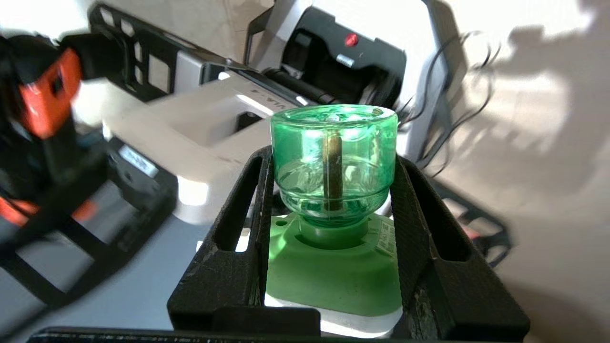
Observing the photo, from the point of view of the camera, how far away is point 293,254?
0.110m

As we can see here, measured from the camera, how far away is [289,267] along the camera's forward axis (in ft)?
0.359

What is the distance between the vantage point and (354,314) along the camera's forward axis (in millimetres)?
103

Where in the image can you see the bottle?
[333,142]

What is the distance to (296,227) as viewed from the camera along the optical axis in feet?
0.387

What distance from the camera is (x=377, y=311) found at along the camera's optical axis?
3.99 inches

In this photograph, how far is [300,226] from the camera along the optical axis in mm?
113

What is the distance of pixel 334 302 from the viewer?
0.343 ft

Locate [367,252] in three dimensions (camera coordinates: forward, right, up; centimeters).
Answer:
(10.8, 2.1, -2.8)

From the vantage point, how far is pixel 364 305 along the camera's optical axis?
102 mm
